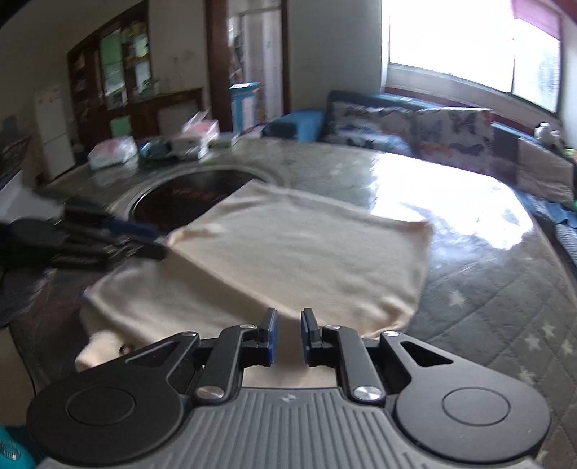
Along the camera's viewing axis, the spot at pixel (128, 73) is 240 cm out.
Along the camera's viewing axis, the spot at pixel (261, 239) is 29 cm out.
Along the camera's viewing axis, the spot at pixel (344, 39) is 155 cm out.
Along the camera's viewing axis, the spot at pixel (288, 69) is 186 cm out.
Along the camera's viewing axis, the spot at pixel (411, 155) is 155 cm out.
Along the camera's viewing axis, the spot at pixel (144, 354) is 7 cm out.
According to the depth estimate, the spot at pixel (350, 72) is 171 cm from the camera.
